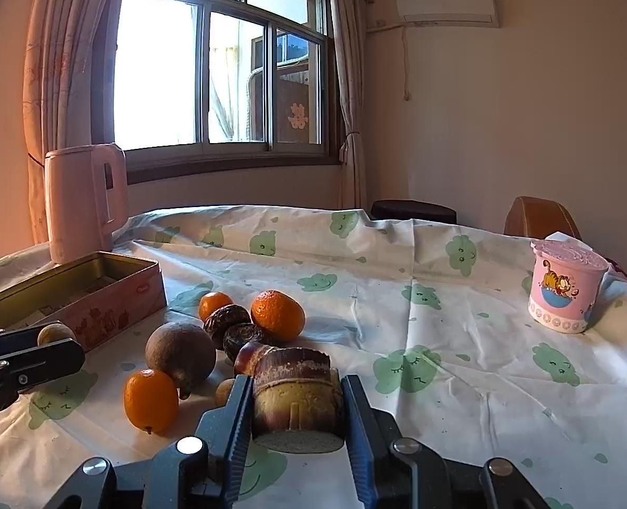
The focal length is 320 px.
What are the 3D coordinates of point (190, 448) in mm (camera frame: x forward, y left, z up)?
(67, 31, -49)

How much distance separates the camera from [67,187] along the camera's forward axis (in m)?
0.445

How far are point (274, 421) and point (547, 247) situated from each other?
0.360m

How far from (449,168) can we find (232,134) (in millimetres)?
1614

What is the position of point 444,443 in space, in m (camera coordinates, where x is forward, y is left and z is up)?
(0.154, -0.080, -0.107)

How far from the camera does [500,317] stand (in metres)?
0.307

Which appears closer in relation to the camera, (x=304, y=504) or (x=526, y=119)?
(x=304, y=504)

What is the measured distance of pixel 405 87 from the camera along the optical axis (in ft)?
7.628

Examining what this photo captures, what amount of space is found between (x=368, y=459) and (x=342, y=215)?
0.441 meters

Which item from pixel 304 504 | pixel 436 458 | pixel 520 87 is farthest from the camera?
pixel 520 87

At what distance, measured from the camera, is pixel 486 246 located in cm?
40.7

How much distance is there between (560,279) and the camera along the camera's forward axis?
0.269 metres

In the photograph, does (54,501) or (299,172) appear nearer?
(54,501)

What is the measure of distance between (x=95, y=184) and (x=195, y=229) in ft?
0.713

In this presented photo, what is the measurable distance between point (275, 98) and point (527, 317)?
1977 mm

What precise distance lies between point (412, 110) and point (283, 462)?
2683mm

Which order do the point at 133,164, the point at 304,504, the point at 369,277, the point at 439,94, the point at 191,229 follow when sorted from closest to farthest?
1. the point at 304,504
2. the point at 369,277
3. the point at 191,229
4. the point at 133,164
5. the point at 439,94

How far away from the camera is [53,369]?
11.1 centimetres

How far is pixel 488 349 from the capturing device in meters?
0.249

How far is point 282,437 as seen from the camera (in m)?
0.090

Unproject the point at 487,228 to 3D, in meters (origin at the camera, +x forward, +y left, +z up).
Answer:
(2.225, -1.338, 0.236)

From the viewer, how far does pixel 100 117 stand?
103.1 centimetres

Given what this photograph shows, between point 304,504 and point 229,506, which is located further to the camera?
point 304,504
